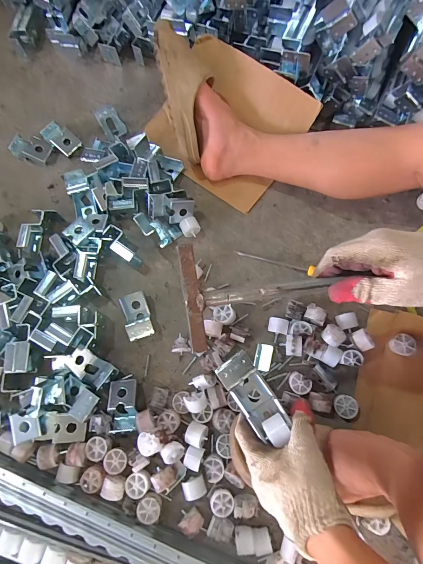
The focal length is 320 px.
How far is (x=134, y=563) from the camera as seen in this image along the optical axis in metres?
0.447

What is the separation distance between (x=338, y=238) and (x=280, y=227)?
109 mm

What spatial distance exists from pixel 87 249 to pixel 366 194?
1.700 ft

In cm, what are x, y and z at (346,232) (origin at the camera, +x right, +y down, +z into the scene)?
(25.8, -9.6, 60.7)

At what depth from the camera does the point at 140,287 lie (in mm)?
606

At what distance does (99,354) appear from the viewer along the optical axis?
571mm

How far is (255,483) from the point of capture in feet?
1.137

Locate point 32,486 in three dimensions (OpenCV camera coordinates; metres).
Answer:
(-0.269, 0.307, 0.476)

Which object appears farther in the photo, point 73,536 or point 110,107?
point 110,107

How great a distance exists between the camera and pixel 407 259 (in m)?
0.290

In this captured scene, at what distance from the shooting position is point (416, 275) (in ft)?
0.953

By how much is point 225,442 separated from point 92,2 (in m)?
0.987

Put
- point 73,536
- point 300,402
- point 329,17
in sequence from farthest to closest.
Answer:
point 329,17 → point 73,536 → point 300,402

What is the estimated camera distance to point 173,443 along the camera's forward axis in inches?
19.46

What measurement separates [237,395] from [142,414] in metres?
0.188

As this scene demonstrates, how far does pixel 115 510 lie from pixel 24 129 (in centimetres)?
79.5

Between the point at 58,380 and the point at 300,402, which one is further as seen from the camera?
the point at 58,380

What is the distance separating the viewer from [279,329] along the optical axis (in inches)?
21.40

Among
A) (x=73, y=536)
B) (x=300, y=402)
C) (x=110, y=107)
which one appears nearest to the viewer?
(x=300, y=402)

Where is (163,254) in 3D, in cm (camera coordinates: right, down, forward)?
(-9.5, -5.4, 62.3)

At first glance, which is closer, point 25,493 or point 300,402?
point 300,402

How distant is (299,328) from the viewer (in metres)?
0.543

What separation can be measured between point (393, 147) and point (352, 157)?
0.059 metres
